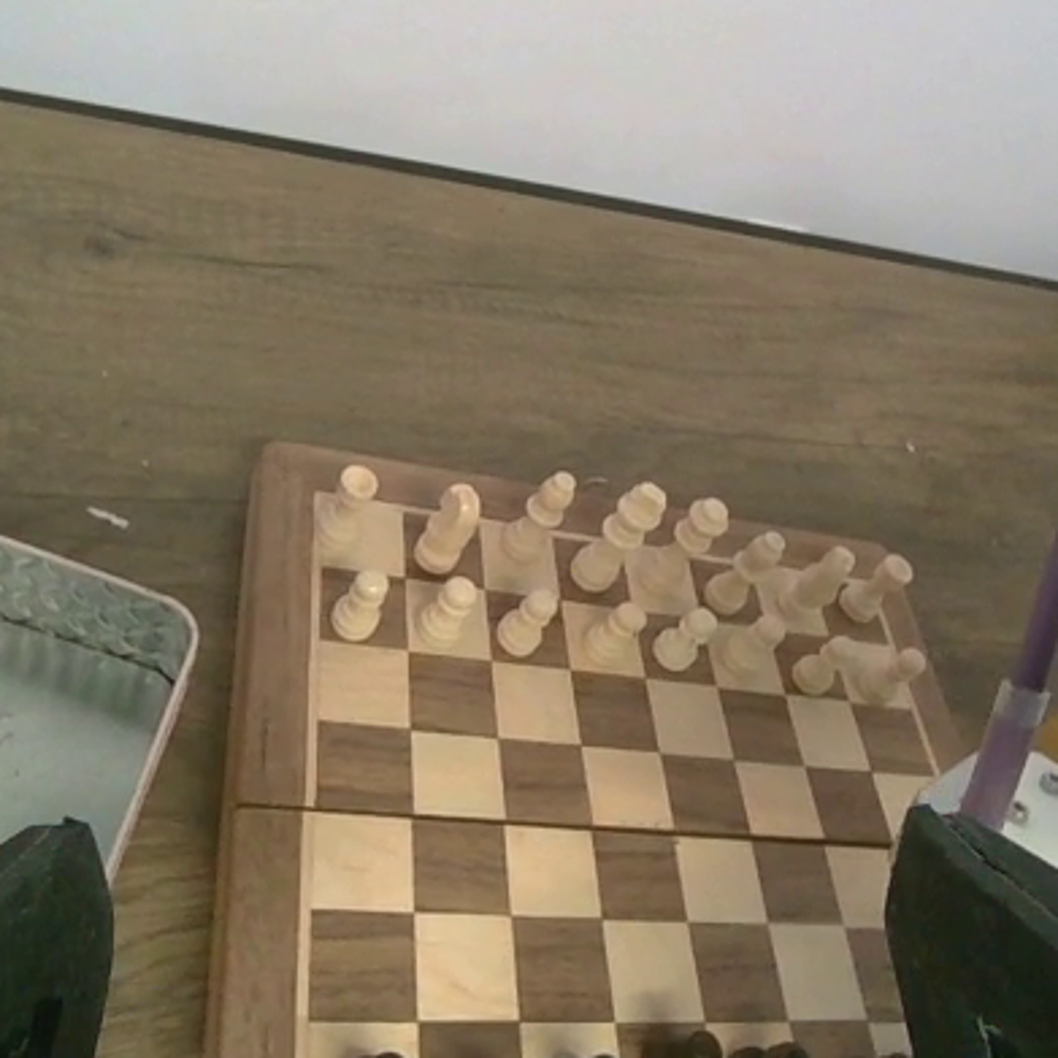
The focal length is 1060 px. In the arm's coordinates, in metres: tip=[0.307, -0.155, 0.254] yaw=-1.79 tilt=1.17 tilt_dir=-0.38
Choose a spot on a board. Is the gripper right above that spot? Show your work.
Board: at (499, 859)
Where the gripper would land: below the picture
Offset right in the picture ≈ 0.082 m
Offset up in the picture ≈ 0.093 m
Picture right, in the arm's axes = (cos(yaw), sin(yaw)) = (cos(-1.79), sin(-1.79)) = (-0.217, -0.976)
Picture up, in the arm's axes = (-sin(yaw), cos(yaw)) = (0.976, -0.217)
Move = offset right × picture right + offset up × picture up = 0.082 × (-0.217, -0.976) + 0.093 × (0.976, -0.217) = (0.073, -0.100) m
Target = tip + move = (0.307, -0.155) + (0.073, -0.100) = (0.380, -0.255) m
Length of the move = √(0.073² + (-0.100)²) = 0.124 m
Lined up (within 0.02 m)? 0.124 ≥ 0.02, so no
